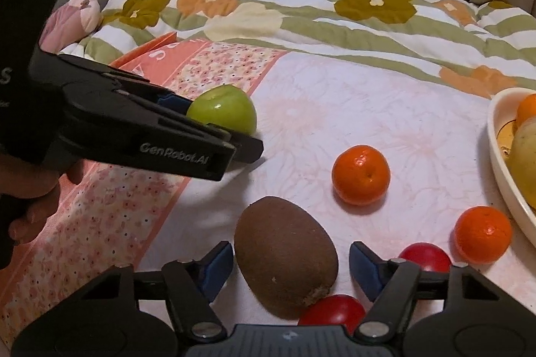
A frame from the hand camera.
Q: Depth estimate for the brown kiwi seen at (x=285, y=255), please.
(a) 8.1 inches
(b) 2.9 inches
(c) 4.9 inches
(d) 13.4 inches
A: c
Q: To pick up the brown kiwi seen at (x=285, y=255), how wide is it across?
(a) 0.8 inches
(b) 1.7 inches
A: b
Q: How far off is the cream oval bowl from whoever took this picture?
(a) 12.5 inches
(b) 7.8 inches
(c) 32.4 inches
(d) 20.1 inches
A: b
